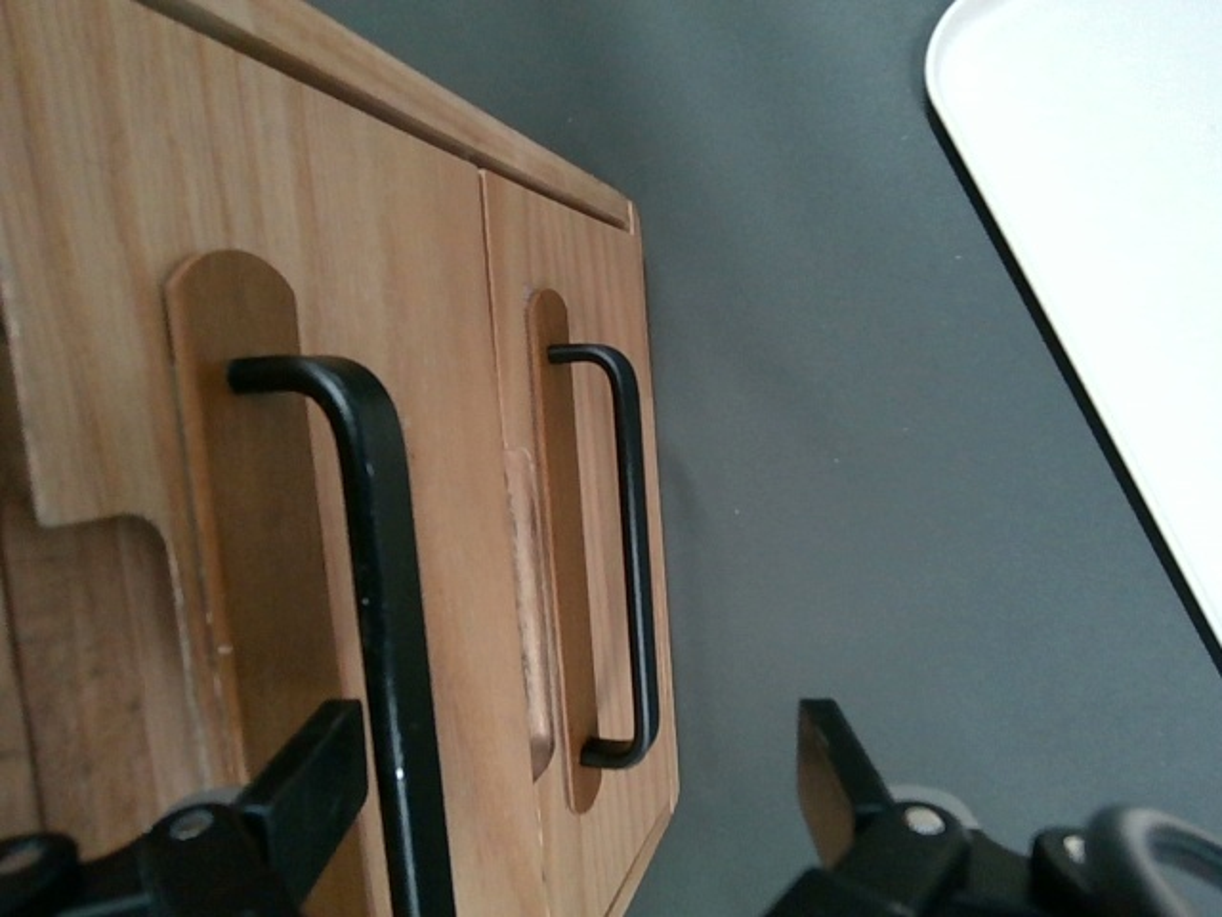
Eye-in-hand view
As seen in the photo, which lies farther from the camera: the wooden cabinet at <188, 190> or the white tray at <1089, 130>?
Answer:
It would be the white tray.
